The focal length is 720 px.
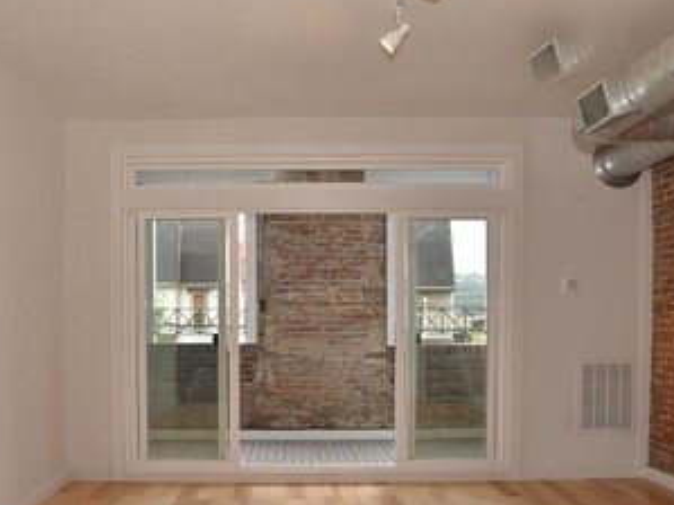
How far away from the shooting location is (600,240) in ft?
17.6

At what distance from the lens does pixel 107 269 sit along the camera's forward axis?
16.9ft

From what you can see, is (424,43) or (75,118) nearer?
(424,43)

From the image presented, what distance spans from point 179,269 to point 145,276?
0.25 meters

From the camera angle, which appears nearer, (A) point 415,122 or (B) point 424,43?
(B) point 424,43

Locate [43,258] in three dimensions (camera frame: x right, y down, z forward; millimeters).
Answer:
(-1944, 47, 4712)

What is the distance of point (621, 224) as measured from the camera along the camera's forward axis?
212 inches

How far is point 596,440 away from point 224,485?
2704mm

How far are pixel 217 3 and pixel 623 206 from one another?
11.0 feet

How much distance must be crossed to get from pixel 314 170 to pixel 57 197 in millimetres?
1831

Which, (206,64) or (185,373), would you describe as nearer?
(206,64)

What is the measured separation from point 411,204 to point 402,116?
61 centimetres

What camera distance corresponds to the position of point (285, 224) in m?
7.43

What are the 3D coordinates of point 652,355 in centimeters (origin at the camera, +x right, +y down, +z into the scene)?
(225, 75, 526)

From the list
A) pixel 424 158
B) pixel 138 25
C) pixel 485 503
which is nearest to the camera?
pixel 138 25

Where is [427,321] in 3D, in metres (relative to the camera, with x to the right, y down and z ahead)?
(0.65, 0.52, 5.32)

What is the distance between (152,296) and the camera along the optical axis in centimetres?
525

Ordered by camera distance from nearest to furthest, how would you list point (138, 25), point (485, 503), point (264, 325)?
point (138, 25)
point (485, 503)
point (264, 325)

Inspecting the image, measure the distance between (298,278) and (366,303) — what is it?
2.43 feet

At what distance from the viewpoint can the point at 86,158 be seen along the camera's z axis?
523 centimetres

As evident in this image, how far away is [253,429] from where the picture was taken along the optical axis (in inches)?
286

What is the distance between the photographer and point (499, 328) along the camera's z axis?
5298mm

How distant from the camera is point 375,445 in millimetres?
6909
